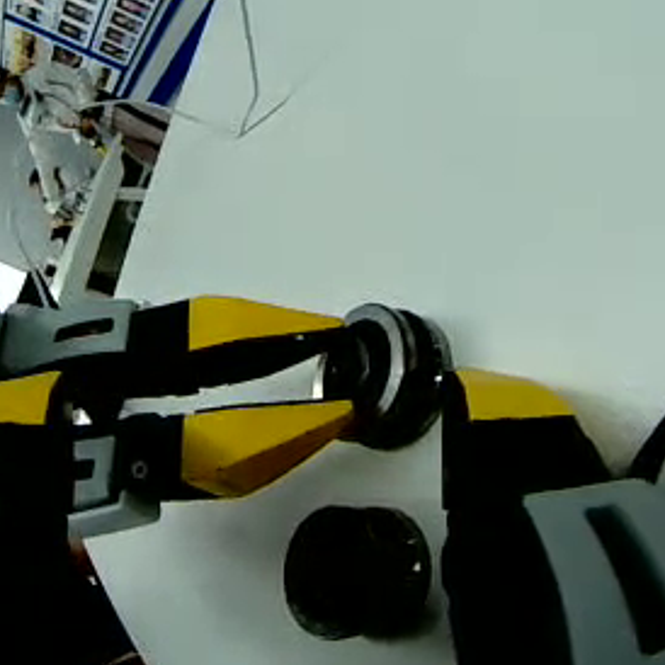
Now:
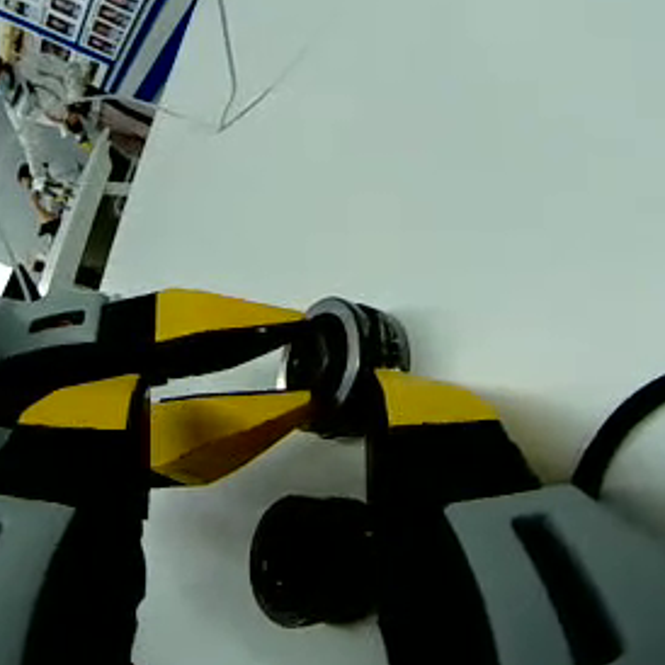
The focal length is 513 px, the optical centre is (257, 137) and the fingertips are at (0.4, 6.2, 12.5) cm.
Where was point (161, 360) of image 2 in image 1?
[194, 369]
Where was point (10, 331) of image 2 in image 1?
[35, 340]
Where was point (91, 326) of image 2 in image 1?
[120, 334]
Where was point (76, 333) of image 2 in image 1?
[104, 342]
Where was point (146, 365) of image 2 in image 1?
[178, 374]
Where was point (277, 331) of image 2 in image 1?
[315, 338]
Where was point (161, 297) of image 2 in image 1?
[193, 304]
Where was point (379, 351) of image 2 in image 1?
[421, 357]
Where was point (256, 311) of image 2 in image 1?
[292, 318]
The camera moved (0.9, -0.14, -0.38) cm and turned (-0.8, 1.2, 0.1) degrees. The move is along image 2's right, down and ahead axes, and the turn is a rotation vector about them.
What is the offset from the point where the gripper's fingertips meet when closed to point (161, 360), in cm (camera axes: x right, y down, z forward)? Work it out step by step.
In image 1: (194, 369)
Lens distortion: too large to triangulate
Estimated depth ≈ 14.9 cm
Right of the camera ≈ -3.0 cm
Down from the camera ≈ 7.0 cm
Offset = (right, down, depth) - fingertips = (-3.0, 7.0, 14.9) - (0.4, 6.2, 12.5) = (-3.4, 0.8, 2.4) cm
Between the fingers? no
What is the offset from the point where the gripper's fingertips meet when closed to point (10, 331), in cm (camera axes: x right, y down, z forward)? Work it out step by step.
In image 1: (35, 340)
Lens distortion: too large to triangulate
Estimated depth ≈ 15.9 cm
Right of the camera ≈ -8.8 cm
Down from the camera ≈ 6.9 cm
Offset = (right, down, depth) - fingertips = (-8.8, 6.9, 15.9) - (0.4, 6.2, 12.5) = (-9.2, 0.7, 3.4) cm
Between the fingers? no
